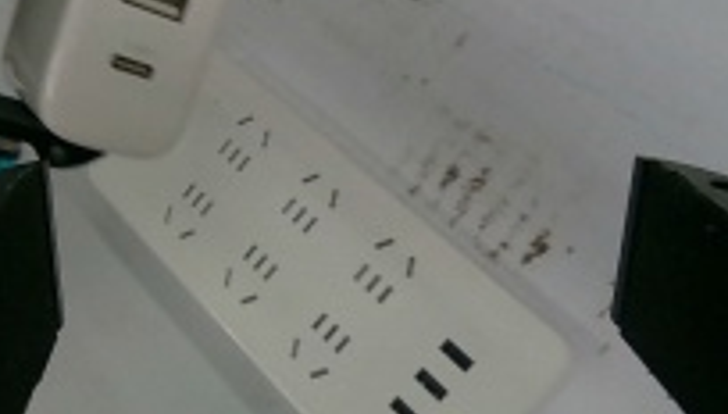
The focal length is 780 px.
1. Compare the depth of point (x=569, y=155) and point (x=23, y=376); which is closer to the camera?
point (x=23, y=376)
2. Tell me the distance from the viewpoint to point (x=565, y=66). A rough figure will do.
0.33 m
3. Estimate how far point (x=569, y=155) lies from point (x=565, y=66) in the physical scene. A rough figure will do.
0.04 m
